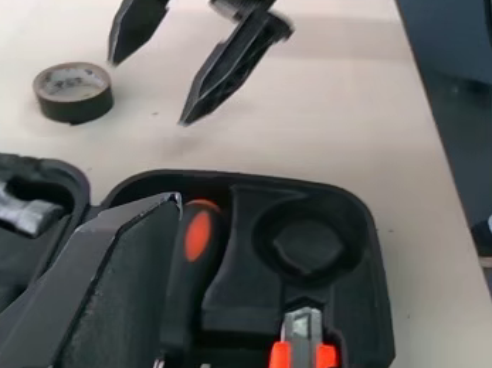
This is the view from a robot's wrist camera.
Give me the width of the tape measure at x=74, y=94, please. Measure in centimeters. 4.6 cm
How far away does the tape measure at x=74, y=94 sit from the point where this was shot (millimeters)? 377 mm
